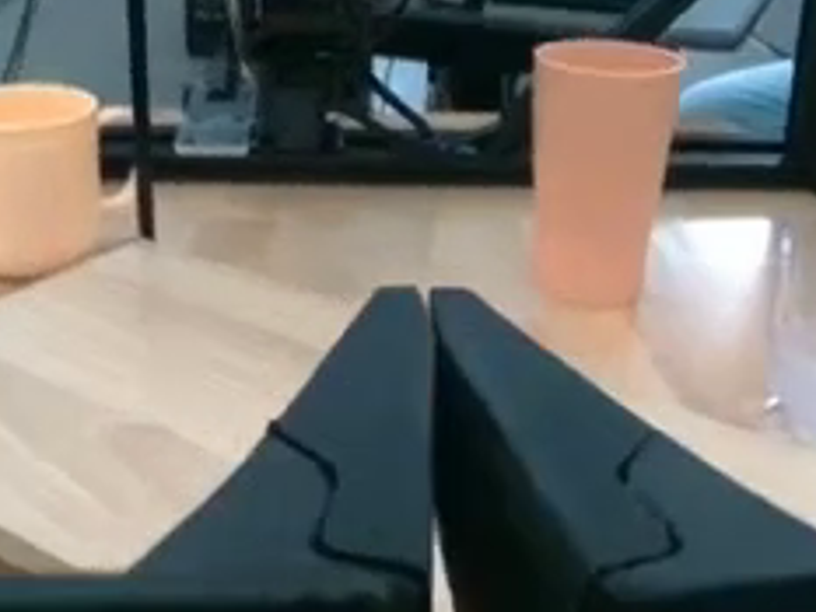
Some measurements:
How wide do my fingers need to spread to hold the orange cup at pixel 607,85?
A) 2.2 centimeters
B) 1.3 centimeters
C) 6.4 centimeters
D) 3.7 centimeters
C
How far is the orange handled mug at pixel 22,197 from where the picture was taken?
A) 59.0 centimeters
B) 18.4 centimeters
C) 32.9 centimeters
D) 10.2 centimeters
A
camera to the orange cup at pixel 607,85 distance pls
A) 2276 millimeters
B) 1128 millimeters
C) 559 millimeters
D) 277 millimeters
C
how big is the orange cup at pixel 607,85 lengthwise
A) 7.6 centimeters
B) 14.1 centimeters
B
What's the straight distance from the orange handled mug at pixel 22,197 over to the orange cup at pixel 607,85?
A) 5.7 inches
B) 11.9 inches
B
